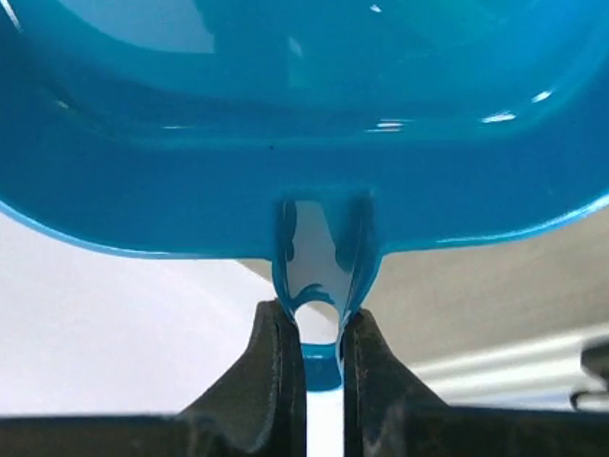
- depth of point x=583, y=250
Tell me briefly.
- The z-distance from the camera to point x=583, y=250 is 0.237 metres.
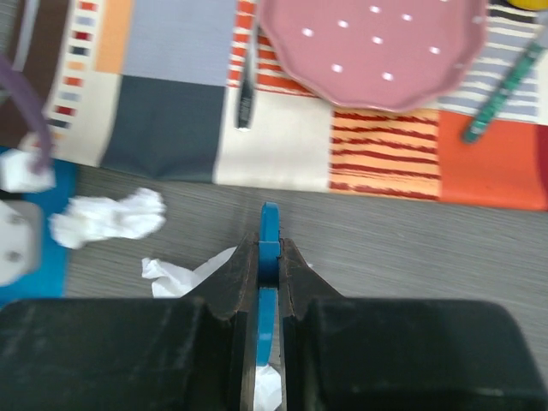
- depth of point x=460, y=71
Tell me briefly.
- The z-distance from the camera to point x=460, y=71 is 0.276 metres.
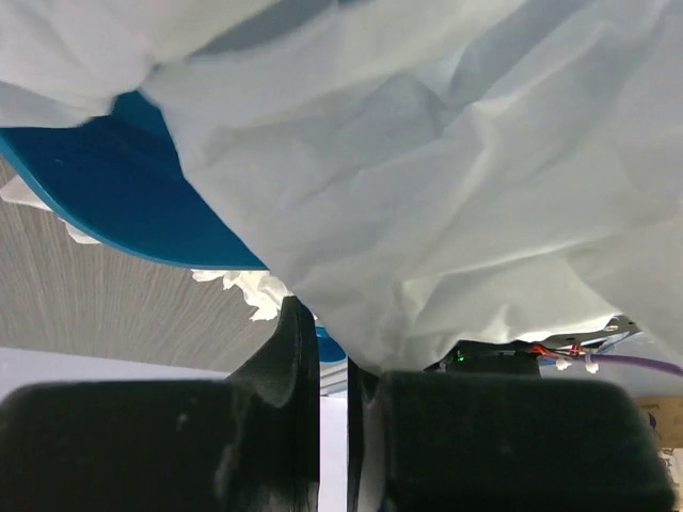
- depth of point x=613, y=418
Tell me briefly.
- The z-distance from the camera to point x=613, y=418 is 0.032 metres.
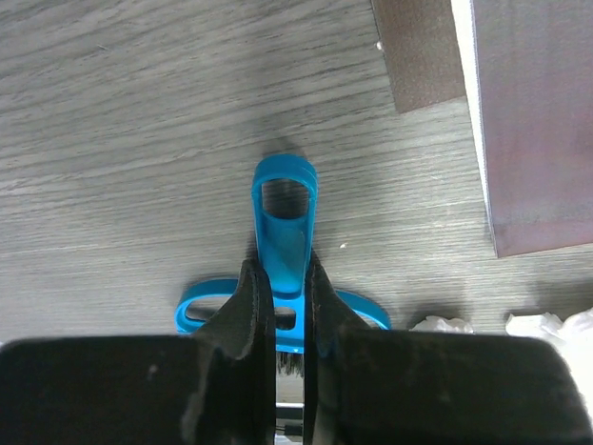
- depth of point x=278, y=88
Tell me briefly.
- The z-distance from the camera to point x=278, y=88 is 0.090 metres.
